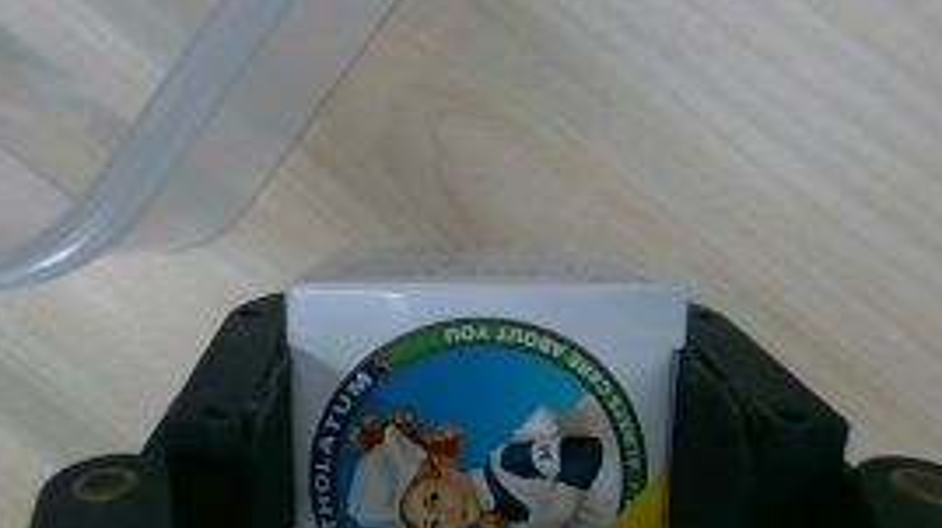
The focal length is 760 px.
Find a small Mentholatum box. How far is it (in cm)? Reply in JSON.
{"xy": [485, 358], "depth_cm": 8.0}
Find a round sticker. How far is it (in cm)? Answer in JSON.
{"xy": [474, 452], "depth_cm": 8.1}
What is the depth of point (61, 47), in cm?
20.4
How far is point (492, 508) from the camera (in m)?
0.082
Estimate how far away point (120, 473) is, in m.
0.071
